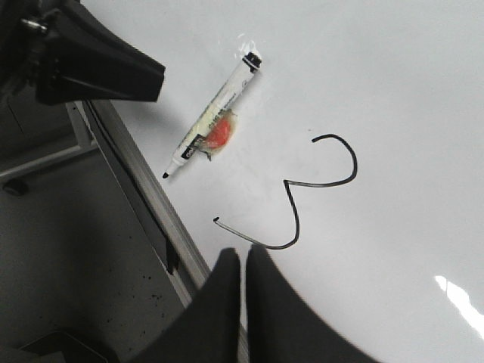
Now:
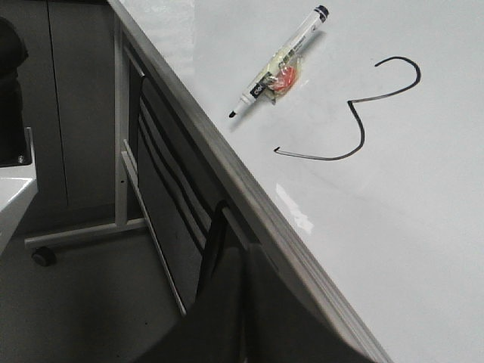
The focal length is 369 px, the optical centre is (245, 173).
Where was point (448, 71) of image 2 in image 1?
[384, 171]
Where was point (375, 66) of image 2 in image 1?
[312, 141]
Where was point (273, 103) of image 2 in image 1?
[209, 158]
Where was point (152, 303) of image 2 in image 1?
[133, 218]
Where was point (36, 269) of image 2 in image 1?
[11, 200]
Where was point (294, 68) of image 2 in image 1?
[228, 122]
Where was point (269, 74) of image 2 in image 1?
[199, 136]
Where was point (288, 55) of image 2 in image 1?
[218, 115]
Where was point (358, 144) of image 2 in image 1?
[294, 237]
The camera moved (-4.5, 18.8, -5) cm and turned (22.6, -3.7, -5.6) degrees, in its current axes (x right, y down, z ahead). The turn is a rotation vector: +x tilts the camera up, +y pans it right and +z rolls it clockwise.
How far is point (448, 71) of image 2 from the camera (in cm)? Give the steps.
In image 1: (384, 171)
Lens distortion: small
Corrected for the turn = (384, 171) rotated by (-22.6, 3.7, 5.6) degrees = (418, 344)
Parallax in y = 344 - 71 = 273 px
Pixels from centre = 344 - 173 = 171 px
Depth = (focal length * move down - pixels from centre * move ahead) / parallax = (369 * 18.8 - 171 * (-5)) / 273 = (6937.2 - (-855)) / 273 = 7792.2 / 273 = 28.5 cm
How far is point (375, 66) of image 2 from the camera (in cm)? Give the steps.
In image 1: (312, 141)
Lens distortion: small
Corrected for the turn = (312, 141) rotated by (-22.6, 3.7, 5.6) degrees = (337, 299)
Parallax in y = 299 - 66 = 233 px
Pixels from centre = 299 - 173 = 126 px
Depth = (focal length * move down - pixels from centre * move ahead) / parallax = (369 * 18.8 - 126 * (-5)) / 233 = (6937.2 - (-630)) / 233 = 7567.2 / 233 = 32.5 cm
